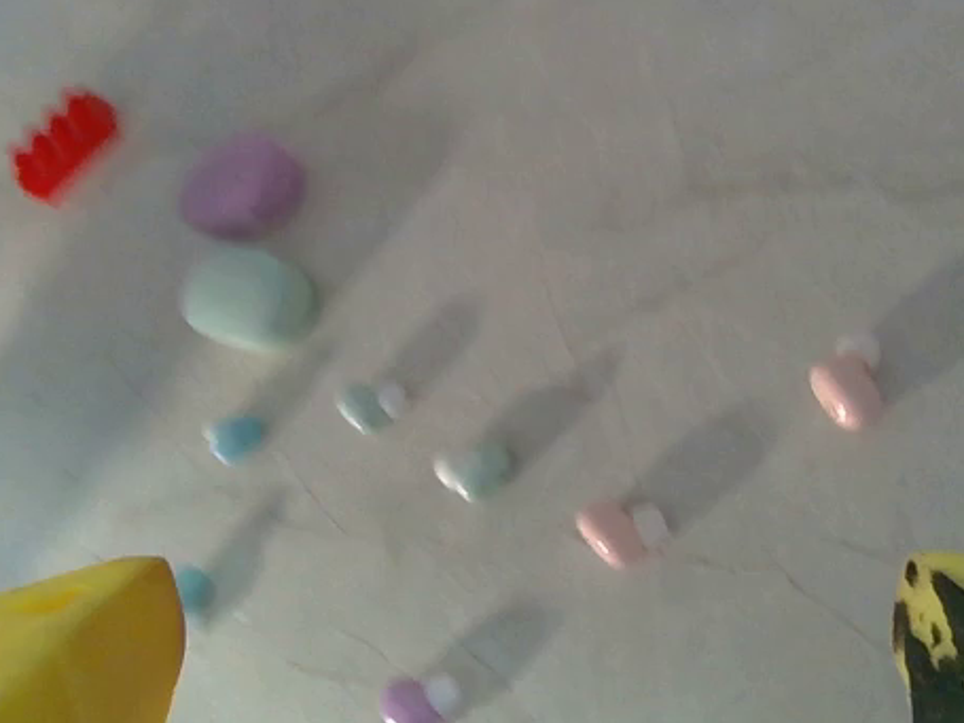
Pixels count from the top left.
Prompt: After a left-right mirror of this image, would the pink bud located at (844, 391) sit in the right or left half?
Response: Left

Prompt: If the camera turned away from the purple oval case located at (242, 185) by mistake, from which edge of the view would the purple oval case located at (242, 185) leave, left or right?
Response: Left

